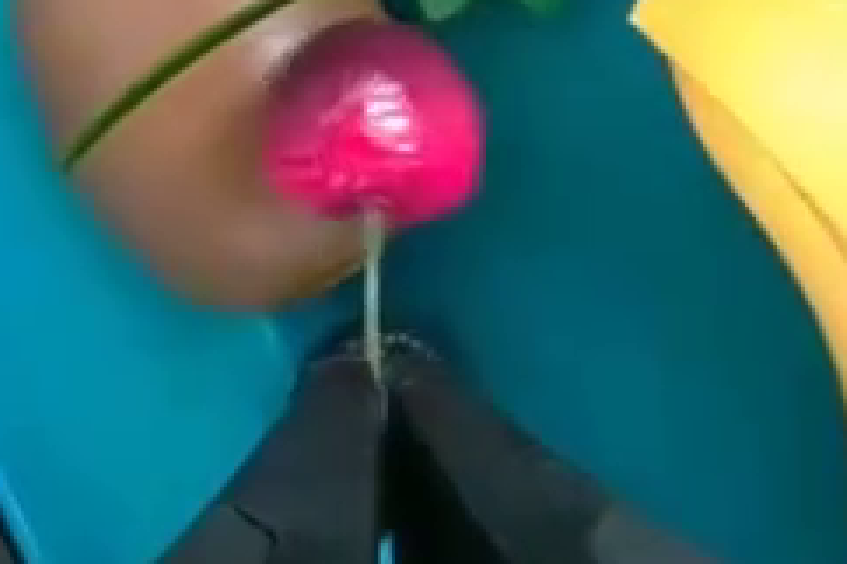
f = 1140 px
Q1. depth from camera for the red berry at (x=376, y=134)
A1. 11.6 centimetres

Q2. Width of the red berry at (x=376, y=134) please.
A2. 2.3 centimetres

